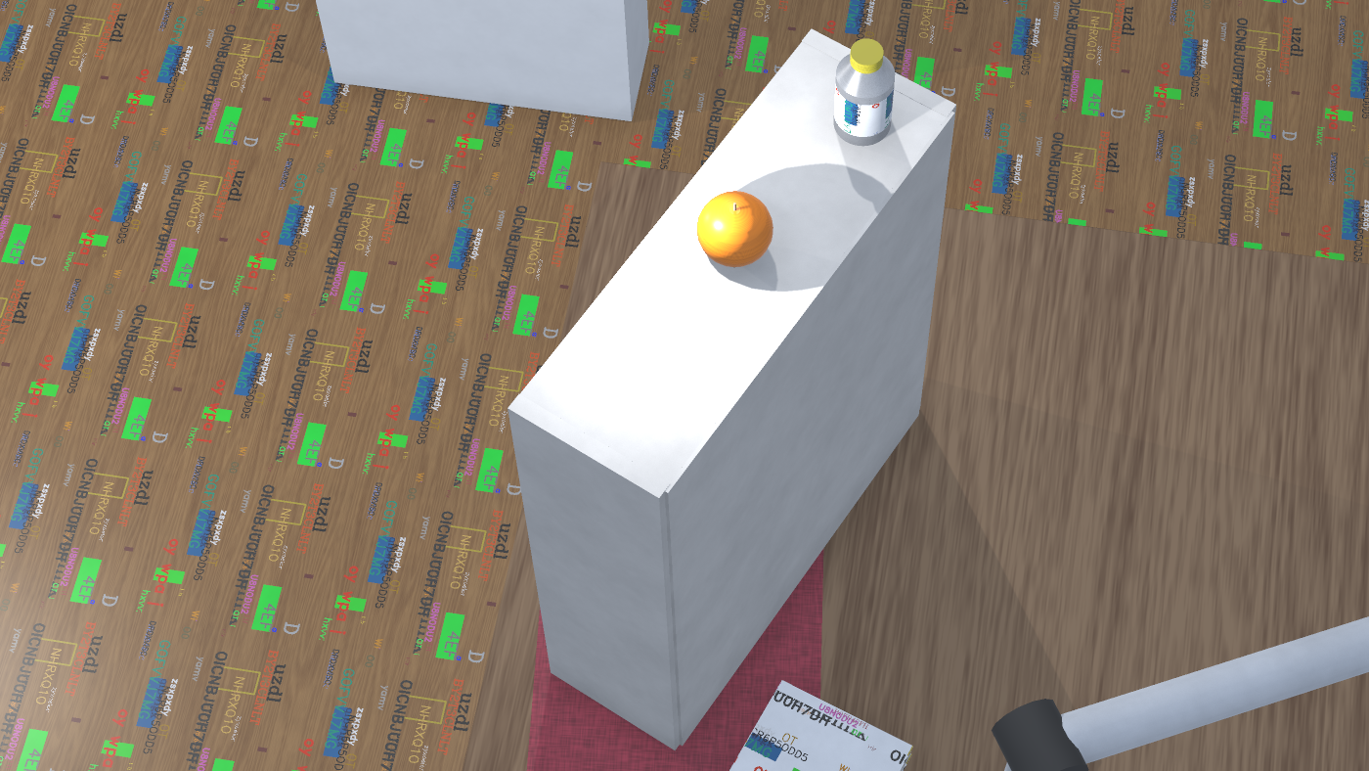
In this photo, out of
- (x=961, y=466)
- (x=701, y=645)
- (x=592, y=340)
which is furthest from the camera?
(x=961, y=466)

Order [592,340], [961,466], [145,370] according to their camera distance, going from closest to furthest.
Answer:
[592,340], [961,466], [145,370]

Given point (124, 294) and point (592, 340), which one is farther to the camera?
point (124, 294)

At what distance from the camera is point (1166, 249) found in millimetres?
3106

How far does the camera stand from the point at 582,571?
2550 mm

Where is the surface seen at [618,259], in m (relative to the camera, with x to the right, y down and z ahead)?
(-0.078, -0.149, 3.114)

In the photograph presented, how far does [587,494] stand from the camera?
238.5 cm

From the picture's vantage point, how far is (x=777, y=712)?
2.801 metres

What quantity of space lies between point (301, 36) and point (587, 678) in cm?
179.1

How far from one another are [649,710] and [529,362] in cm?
127.7

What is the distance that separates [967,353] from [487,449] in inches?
41.60

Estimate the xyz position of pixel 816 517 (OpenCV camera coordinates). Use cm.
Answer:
(14.2, 14.1, 282.1)

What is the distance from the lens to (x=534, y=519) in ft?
8.253

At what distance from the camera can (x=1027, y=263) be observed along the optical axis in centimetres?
310.0

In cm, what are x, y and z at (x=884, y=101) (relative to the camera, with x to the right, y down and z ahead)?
(18.4, -26.1, 241.6)

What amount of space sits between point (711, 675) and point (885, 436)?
0.347 metres

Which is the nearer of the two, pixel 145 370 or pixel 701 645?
pixel 701 645

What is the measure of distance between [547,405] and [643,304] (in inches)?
5.29

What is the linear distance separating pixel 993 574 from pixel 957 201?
1286mm

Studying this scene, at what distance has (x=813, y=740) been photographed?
2.785 meters

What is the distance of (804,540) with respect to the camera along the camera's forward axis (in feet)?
9.265

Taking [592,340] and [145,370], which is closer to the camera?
[592,340]

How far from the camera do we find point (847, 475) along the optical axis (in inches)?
112.00
